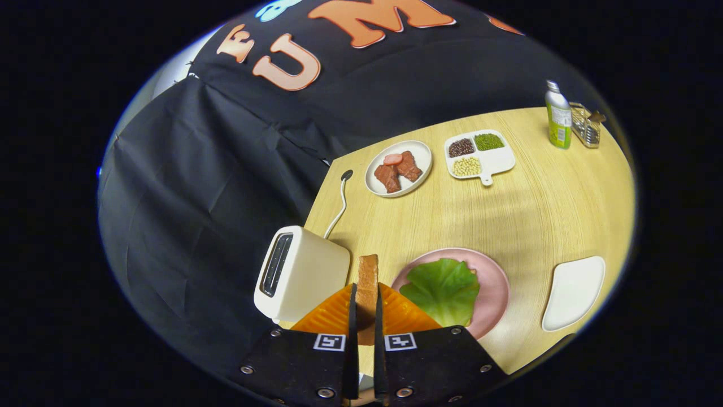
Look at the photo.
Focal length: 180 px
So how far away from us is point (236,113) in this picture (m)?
0.69m
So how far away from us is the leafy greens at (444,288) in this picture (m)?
0.24m
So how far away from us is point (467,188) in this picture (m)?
0.34m
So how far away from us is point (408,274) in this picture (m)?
0.30m
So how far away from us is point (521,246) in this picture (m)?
0.22m
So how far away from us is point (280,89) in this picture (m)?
0.60m
